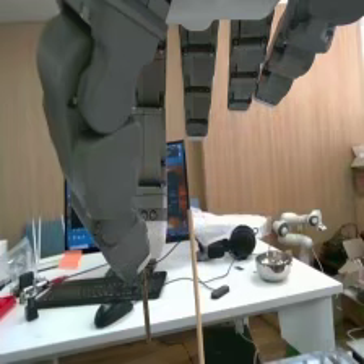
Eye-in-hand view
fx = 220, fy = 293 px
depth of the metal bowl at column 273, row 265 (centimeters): 68
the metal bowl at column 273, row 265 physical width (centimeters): 10
